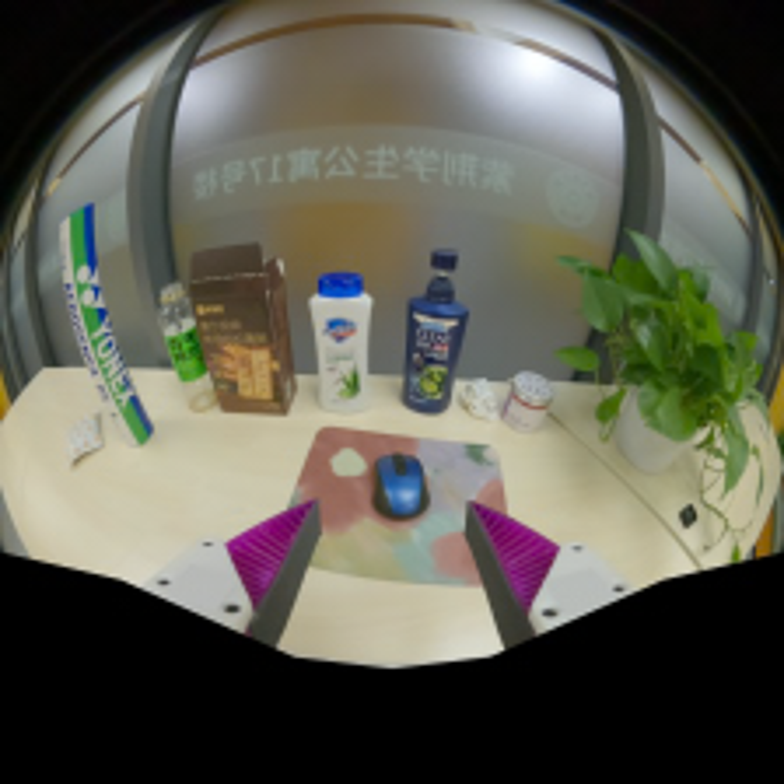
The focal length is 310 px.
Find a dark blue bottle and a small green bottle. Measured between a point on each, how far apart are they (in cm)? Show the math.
Dark blue bottle: at (435, 334), depth ~ 38.4 cm
Small green bottle: at (180, 341), depth ~ 36.1 cm
Offset in the image plane ~ 36.2 cm
Depth offset = 38.4 - 36.1 = 2.3 cm
Total distance = sqrt(offset in the image plane**2 + depth offset**2) = sqrt(36.2**2 + 2.3**2) = 36.3 cm
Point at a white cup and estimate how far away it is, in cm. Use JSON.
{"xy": [526, 400], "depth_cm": 41.4}
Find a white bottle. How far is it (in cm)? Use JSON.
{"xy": [341, 337], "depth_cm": 38.2}
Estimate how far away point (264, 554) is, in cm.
9.7
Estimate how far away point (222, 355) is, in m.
0.377
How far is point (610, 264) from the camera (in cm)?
47.9
